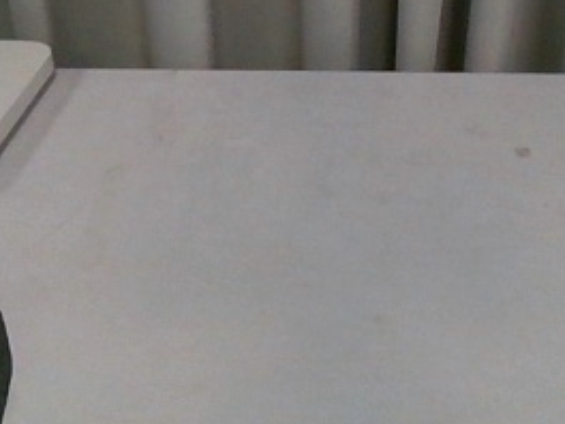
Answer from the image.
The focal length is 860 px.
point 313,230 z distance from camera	405 mm.
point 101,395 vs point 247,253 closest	Point 101,395.
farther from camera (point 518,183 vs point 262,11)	Point 262,11.
